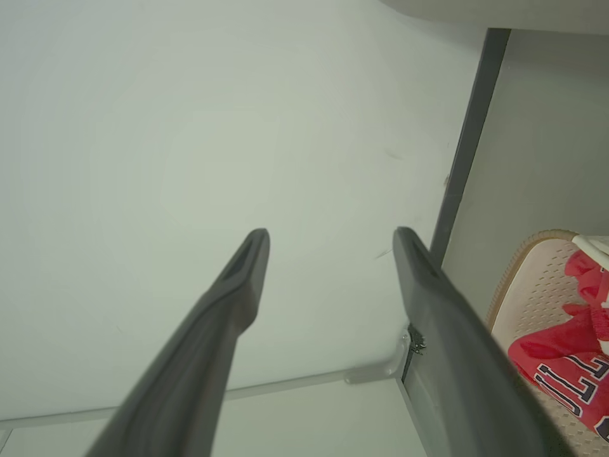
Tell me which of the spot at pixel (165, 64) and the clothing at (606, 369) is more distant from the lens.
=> the spot at pixel (165, 64)
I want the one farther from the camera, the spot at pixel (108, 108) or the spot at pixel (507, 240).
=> the spot at pixel (507, 240)
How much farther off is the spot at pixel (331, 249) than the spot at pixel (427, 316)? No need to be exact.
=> about 64 cm
